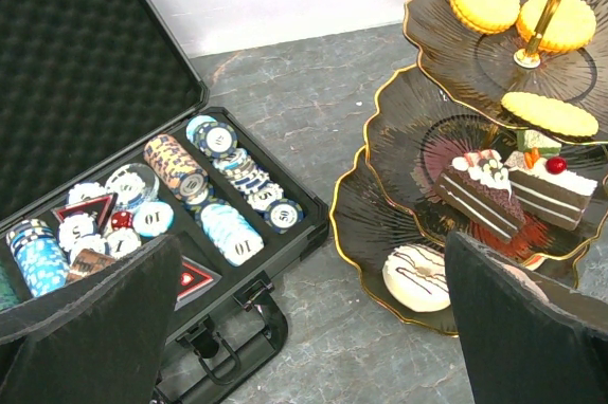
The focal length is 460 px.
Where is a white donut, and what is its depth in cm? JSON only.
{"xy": [413, 264], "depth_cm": 41.7}
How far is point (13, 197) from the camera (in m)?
0.48
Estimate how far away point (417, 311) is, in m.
0.41
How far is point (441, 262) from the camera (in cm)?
42.1
